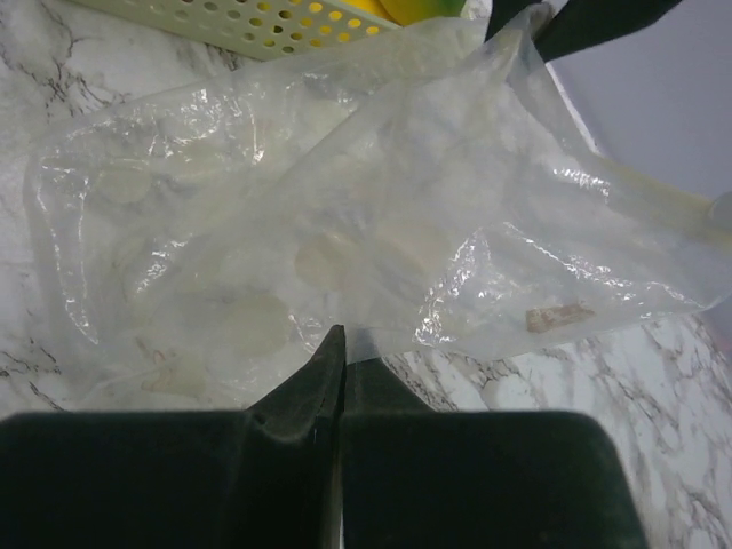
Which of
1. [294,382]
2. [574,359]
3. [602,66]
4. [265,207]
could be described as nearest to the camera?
[294,382]

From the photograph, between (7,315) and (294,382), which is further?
(7,315)

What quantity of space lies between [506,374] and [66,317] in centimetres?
33.8

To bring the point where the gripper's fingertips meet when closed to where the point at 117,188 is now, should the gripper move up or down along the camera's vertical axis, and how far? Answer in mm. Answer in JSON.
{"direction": "up", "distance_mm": 73}

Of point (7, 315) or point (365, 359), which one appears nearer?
point (365, 359)

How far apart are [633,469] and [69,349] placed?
20.82 inches

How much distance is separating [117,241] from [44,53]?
4.78 inches

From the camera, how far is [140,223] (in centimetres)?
27.3

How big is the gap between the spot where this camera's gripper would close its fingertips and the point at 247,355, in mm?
161

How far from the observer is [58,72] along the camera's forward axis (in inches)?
10.50

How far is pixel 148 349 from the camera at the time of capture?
260mm

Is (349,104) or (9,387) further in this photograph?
(349,104)

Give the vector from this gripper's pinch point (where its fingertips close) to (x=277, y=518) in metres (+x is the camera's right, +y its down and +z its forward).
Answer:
(-0.005, 0.008, -0.097)

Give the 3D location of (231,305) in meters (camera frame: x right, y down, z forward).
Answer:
(-0.090, 0.019, 0.293)

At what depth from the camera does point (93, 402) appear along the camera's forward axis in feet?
0.786

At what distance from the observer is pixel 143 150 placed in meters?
0.283

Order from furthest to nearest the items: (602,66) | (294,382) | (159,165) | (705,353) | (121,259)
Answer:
(705,353) → (602,66) → (159,165) → (121,259) → (294,382)

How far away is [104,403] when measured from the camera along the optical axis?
9.54 inches

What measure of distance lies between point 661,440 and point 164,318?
1.805 ft

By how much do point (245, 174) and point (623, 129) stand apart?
0.508 meters

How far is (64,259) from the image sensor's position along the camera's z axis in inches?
9.74

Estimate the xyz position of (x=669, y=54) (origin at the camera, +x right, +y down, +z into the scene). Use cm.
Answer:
(34.0, -25.2, 50.2)

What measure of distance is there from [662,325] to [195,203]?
0.581 metres

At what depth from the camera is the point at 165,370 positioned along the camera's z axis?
26.2cm

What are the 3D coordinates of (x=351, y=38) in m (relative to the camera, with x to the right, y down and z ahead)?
(-0.012, -0.170, 0.318)

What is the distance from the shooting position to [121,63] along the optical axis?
11.33 inches

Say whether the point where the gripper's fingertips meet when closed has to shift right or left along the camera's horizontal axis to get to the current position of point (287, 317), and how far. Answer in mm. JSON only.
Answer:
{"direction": "left", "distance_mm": 50}
